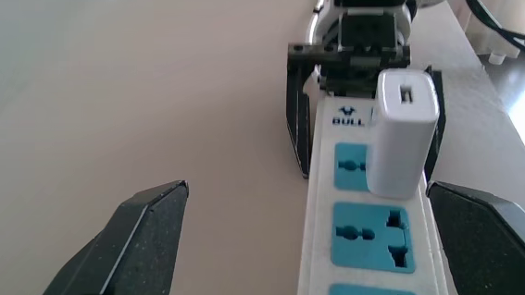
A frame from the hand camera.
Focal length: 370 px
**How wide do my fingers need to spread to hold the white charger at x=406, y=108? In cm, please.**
About 2.1 cm, judging by the image.

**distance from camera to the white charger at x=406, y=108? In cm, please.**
Its depth is about 14.2 cm.

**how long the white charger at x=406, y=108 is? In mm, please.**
57 mm, roughly.

